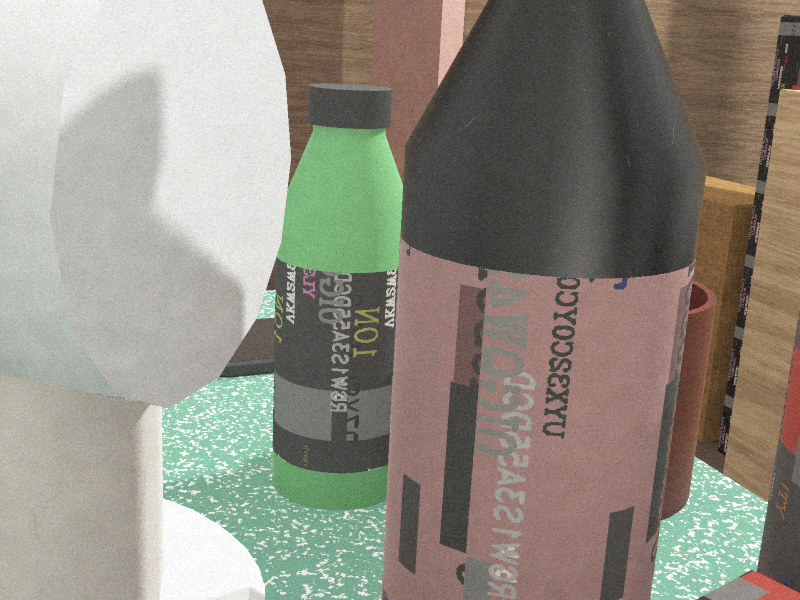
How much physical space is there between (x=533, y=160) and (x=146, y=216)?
7.7 centimetres

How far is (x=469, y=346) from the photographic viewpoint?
0.716 ft

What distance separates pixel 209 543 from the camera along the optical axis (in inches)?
11.00

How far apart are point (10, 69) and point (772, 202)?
0.742 metres

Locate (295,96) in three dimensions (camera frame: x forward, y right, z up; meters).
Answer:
(2.994, -0.309, 0.602)

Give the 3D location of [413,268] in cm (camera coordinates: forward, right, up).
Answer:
(22.8, 0.3, 0.7)

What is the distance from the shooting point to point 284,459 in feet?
1.246

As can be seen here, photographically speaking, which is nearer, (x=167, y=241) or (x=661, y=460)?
(x=167, y=241)

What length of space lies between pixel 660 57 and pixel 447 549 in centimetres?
11.9

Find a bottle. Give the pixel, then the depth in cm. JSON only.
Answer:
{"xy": [337, 305], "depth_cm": 35.5}

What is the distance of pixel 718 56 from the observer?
292.6 centimetres

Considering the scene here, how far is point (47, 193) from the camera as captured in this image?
0.165 metres

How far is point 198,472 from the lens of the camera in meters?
0.401

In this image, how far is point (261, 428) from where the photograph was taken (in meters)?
0.446

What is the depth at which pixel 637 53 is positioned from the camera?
8.34 inches

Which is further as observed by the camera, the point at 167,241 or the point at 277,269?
the point at 277,269

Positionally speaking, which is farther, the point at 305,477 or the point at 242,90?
the point at 305,477
